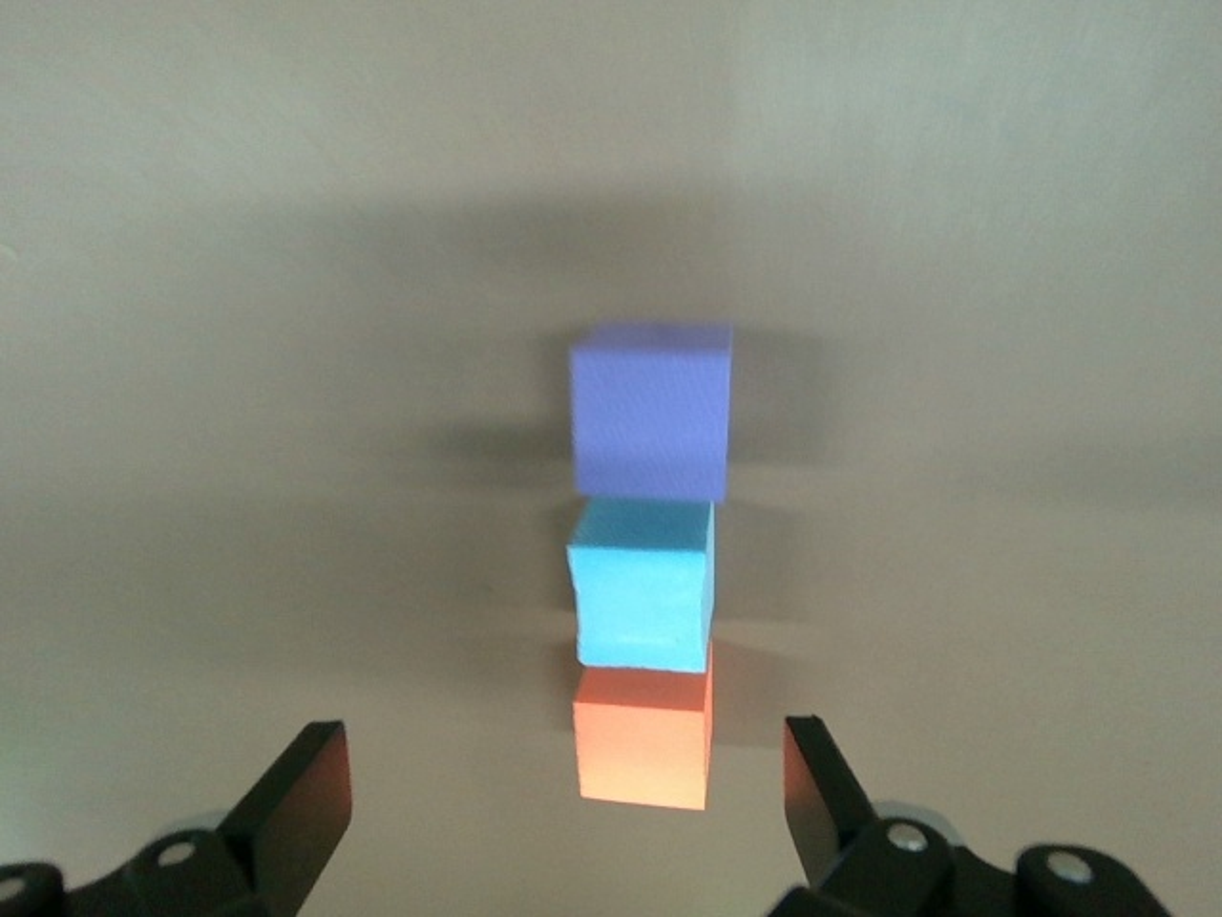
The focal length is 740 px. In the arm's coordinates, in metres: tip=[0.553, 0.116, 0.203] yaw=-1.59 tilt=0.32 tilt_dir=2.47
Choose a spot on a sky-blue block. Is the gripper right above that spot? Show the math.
Sky-blue block: pixel (638, 553)
Where the gripper would land: (652, 491)
Error right in the picture ~ -0.005 m
Error up in the picture ~ -0.027 m
Picture right, in the arm's axes = (cos(yaw), sin(yaw)) = (cos(-1.59), sin(-1.59)) = (-0.019, -1.000)
Picture up, in the arm's axes = (-sin(yaw), cos(yaw)) = (1.000, -0.019)
Move = error right * picture right + error up * picture up = -0.005 * (-0.019, -1.000) + (-0.027) * (1.000, -0.019) = (-0.027, 0.006) m
Target = tip + move = (0.553, 0.116) + (-0.027, 0.006) = (0.526, 0.122) m
Length of the move = sqrt((-0.027)**2 + 0.006**2) = 0.028 m
Lined up (within 0.02 m)? 0.028 >= 0.02, so no
